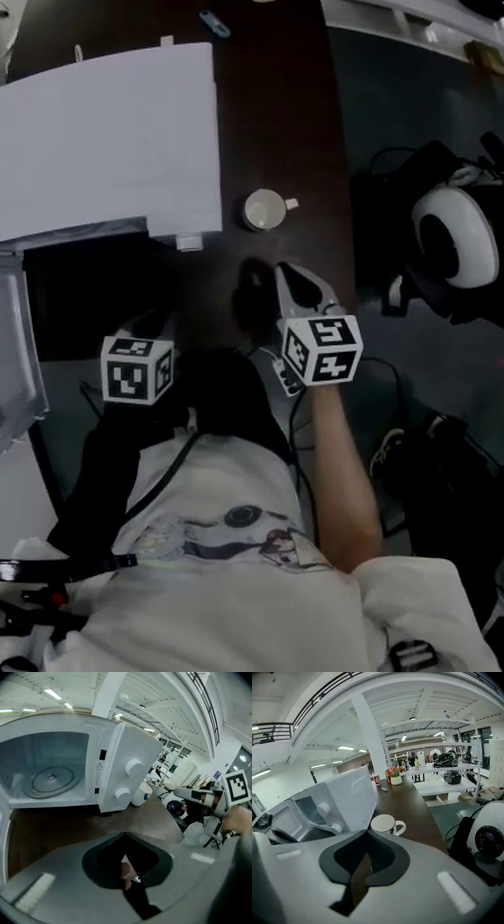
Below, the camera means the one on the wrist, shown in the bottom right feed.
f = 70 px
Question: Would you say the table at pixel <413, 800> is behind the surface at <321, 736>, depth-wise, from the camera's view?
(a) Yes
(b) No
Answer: b

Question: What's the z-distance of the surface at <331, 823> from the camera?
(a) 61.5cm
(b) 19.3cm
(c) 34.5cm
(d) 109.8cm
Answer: b

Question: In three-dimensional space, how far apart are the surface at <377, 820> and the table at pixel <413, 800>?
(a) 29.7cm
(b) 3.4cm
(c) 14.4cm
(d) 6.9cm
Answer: a

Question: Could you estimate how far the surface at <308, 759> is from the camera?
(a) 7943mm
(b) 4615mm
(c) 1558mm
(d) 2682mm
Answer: d

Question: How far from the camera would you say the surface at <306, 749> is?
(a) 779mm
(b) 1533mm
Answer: b

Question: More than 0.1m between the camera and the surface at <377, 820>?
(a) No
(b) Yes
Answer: b

